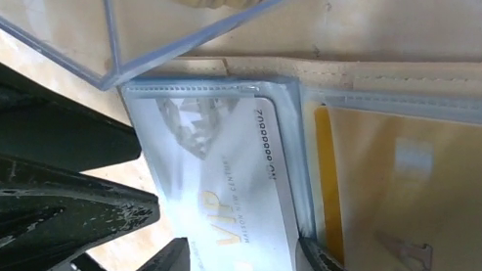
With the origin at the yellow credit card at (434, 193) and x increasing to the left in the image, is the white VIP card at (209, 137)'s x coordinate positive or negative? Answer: positive
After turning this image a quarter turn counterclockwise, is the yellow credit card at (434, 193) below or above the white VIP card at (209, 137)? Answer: above
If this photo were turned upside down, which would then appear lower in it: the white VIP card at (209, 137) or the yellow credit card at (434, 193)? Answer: the white VIP card
